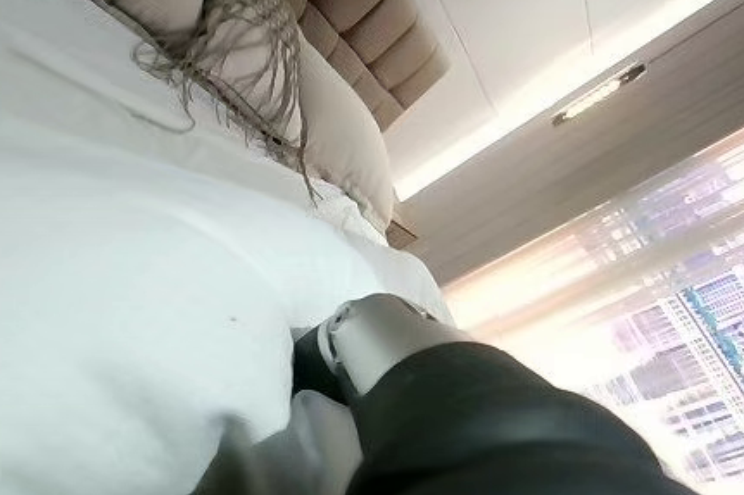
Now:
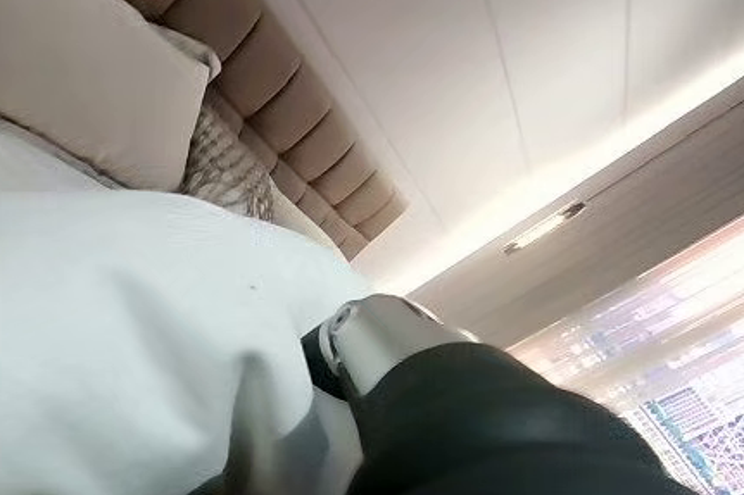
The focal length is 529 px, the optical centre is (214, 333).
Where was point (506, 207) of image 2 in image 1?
[559, 74]
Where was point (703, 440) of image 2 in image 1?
[738, 329]
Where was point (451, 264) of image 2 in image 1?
[492, 142]
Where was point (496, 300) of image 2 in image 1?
[536, 182]
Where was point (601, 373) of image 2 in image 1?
[640, 260]
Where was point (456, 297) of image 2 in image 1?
[498, 176]
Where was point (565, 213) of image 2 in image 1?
[622, 77]
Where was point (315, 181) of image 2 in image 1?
[348, 32]
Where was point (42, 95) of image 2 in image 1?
out of view
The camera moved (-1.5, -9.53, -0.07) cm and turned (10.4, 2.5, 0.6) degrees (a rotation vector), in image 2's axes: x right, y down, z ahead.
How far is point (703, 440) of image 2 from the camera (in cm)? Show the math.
Same point in image 1: (738, 329)
Lens distortion: too large to triangulate
Depth ≈ 247.2 cm
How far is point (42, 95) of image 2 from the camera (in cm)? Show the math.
Same point in image 1: out of view, so can't triangulate
Depth ≈ 87.7 cm
